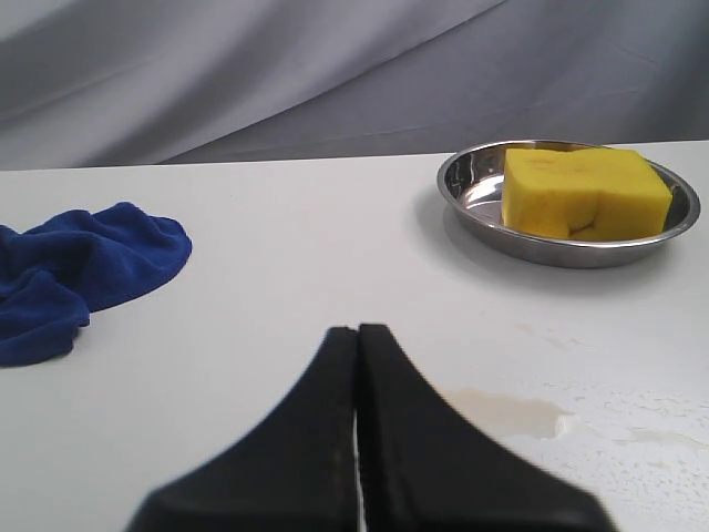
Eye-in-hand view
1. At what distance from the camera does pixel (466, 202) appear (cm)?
about 58.0 cm
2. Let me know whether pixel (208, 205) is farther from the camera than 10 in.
yes
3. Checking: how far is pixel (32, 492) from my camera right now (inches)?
about 11.9 in
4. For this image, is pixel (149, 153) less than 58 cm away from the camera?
no
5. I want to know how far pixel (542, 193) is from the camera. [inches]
about 18.0 in
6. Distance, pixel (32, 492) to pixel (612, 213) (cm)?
about 45.0 cm
